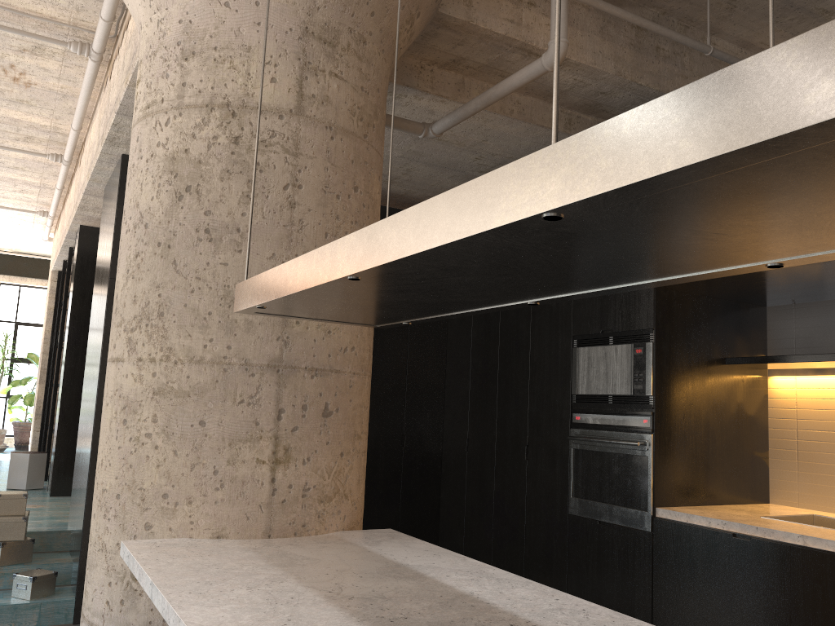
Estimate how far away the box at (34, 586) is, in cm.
451.4
